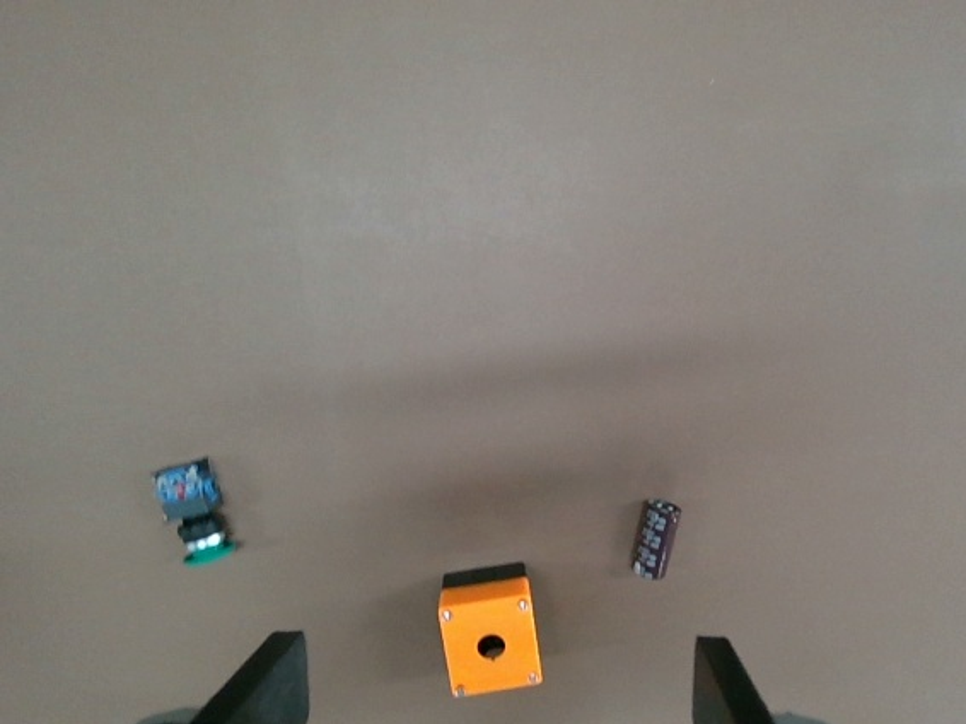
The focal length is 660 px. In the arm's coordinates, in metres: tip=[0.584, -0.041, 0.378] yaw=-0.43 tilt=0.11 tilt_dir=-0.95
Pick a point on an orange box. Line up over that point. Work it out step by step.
Orange box: pixel (488, 632)
Spot straight below the gripper: (489, 408)
Offset right in the picture ≈ -0.006 m
Offset up in the picture ≈ -0.168 m
Picture right, in the arm's axes = (cos(yaw), sin(yaw)) = (cos(-0.43), sin(-0.43)) = (0.909, -0.417)
Picture up, in the arm's axes = (-sin(yaw), cos(yaw)) = (0.417, 0.909)
Move = offset right * picture right + offset up * picture up = -0.006 * (0.909, -0.417) + (-0.168) * (0.417, 0.909) = (-0.076, -0.150) m
Goal = tip + move = (0.584, -0.041) + (-0.076, -0.150) = (0.508, -0.191) m
Length of the move = sqrt((-0.076)^2 + (-0.150)^2) = 0.168 m
Lined up to begin with (within 0.02 m)? 0.168 >= 0.02, so no
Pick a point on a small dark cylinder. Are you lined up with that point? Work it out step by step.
Small dark cylinder: pixel (657, 537)
Spot straight below the gripper: (489, 408)
Offset right in the picture ≈ 0.137 m
Offset up in the picture ≈ -0.109 m
Picture right, in the arm's axes = (cos(yaw), sin(yaw)) = (cos(-0.43), sin(-0.43)) = (0.909, -0.417)
Picture up, in the arm's axes = (-sin(yaw), cos(yaw)) = (0.417, 0.909)
Move = offset right * picture right + offset up * picture up = 0.137 * (0.909, -0.417) + (-0.109) * (0.417, 0.909) = (0.079, -0.156) m
Goal = tip + move = (0.584, -0.041) + (0.079, -0.156) = (0.663, -0.197) m
Length of the move = sqrt(0.079^2 + (-0.156)^2) = 0.175 m
Lined up (within 0.02 m)? 0.175 >= 0.02, so no
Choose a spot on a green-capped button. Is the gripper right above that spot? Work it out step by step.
Green-capped button: pixel (192, 509)
Spot straight below the gripper: (489, 408)
Offset right in the picture ≈ -0.227 m
Offset up in the picture ≈ -0.068 m
Picture right, in the arm's axes = (cos(yaw), sin(yaw)) = (cos(-0.43), sin(-0.43)) = (0.909, -0.417)
Picture up, in the arm's axes = (-sin(yaw), cos(yaw)) = (0.417, 0.909)
Move = offset right * picture right + offset up * picture up = -0.227 * (0.909, -0.417) + (-0.068) * (0.417, 0.909) = (-0.235, 0.033) m
Goal = tip + move = (0.584, -0.041) + (-0.235, 0.033) = (0.349, -0.008) m
Length of the move = sqrt((-0.235)^2 + 0.033^2) = 0.237 m
Lined up (within 0.02 m)? 0.237 >= 0.02, so no
